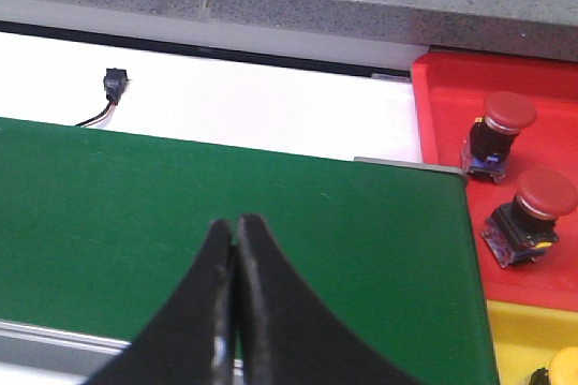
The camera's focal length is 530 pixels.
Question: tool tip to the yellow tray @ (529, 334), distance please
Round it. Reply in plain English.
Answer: The gap between the jaw tips and the yellow tray @ (529, 334) is about 33 cm.

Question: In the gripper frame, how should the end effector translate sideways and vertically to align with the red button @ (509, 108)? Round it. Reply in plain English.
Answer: The in-plane displacement from the gripper axis to the red button @ (509, 108) amounts to 21 cm right and 7 cm down.

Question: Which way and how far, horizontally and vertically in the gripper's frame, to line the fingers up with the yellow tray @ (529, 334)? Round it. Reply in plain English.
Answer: The sideways and vertical offset from the gripper's axis to the yellow tray @ (529, 334) is 19 cm right and 19 cm down.

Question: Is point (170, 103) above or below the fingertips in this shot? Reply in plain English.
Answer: In the shot, point (170, 103) is above the fingertips.

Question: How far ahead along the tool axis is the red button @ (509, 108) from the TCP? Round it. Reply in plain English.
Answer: The fingertips would draw even with the red button @ (509, 108) after a forward move of 29 cm.

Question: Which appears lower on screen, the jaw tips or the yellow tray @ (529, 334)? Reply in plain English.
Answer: In the frame, the yellow tray @ (529, 334) appears lower than the jaw tips.

